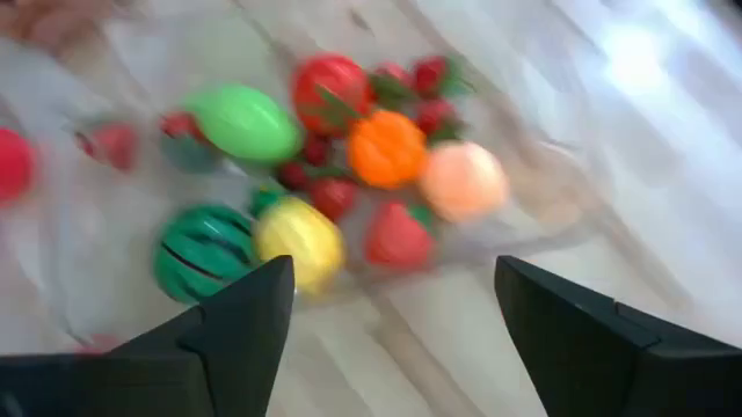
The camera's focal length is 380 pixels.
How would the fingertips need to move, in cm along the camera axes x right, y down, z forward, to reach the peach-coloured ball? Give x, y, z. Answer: [4.9, -3.2, 12.7]
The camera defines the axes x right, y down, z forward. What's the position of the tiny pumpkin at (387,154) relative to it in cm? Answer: [1.1, -3.5, 24.6]
